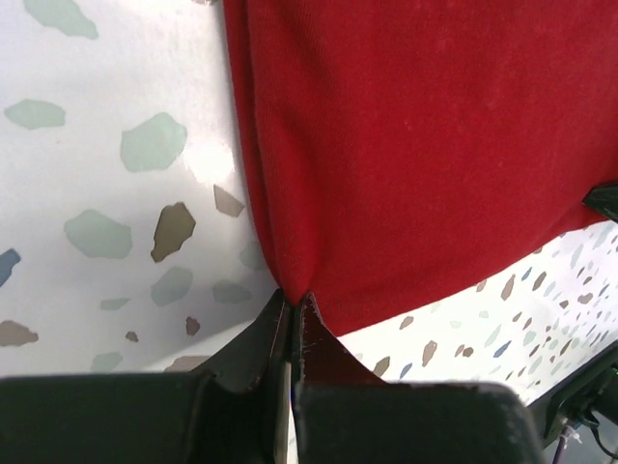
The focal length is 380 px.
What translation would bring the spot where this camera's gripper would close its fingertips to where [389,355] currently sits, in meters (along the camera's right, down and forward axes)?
(0.050, 0.043, 0.063)

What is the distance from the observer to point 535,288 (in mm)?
275

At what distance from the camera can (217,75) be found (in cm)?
10.6

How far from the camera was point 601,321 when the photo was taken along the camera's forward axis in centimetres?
39.1

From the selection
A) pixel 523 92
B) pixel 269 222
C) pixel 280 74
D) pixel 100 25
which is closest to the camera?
pixel 100 25

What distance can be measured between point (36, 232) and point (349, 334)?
135 millimetres

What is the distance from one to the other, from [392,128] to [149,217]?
92mm

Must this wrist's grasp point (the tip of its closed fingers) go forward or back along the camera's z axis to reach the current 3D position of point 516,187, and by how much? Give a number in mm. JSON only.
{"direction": "forward", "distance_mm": 48}

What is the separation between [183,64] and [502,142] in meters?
0.146

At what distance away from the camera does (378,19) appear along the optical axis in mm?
121

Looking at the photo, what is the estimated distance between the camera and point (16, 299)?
4.08 inches

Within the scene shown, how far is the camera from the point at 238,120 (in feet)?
0.375

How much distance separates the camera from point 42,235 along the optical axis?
0.100 m

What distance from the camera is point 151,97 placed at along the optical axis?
100 millimetres

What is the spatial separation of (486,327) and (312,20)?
0.755 ft

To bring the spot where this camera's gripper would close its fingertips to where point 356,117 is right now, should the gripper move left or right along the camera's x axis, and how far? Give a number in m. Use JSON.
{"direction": "right", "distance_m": 0.023}

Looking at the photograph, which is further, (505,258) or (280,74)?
(505,258)

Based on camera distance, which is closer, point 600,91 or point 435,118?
point 435,118

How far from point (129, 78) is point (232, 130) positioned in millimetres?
30

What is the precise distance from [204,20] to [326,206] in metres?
0.072

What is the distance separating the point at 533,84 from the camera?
17.3 cm

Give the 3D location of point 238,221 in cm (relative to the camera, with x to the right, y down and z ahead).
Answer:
(-2.6, -0.5, 12.9)

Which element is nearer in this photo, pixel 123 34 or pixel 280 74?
pixel 123 34

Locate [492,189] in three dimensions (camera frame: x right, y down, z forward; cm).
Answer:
(8.9, -2.3, 18.7)

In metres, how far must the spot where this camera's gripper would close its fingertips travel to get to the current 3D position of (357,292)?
0.036

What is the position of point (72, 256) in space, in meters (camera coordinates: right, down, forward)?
(-0.069, 0.006, 0.106)

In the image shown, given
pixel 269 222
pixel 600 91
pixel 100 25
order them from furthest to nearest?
pixel 600 91, pixel 269 222, pixel 100 25
